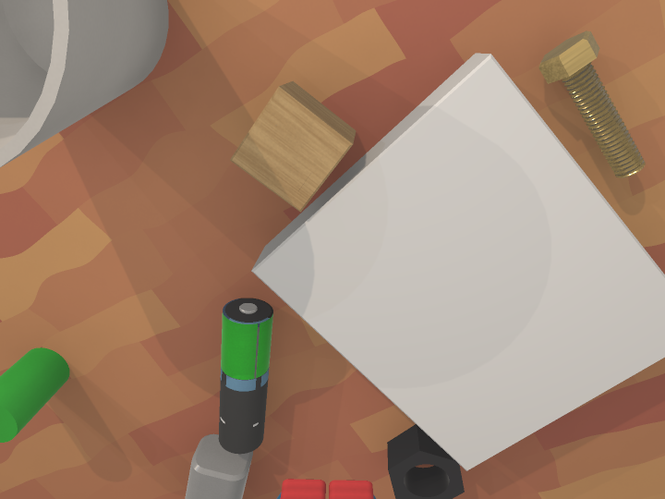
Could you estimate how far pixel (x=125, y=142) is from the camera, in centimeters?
about 18.5 cm
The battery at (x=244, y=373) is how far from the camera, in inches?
about 7.8 in
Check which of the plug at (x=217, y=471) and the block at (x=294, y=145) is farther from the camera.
the plug
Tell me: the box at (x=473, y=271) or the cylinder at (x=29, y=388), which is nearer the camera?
the box
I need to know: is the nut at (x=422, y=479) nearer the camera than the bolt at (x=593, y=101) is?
no
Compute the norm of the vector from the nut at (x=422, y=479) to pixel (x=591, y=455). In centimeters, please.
about 8.1 cm
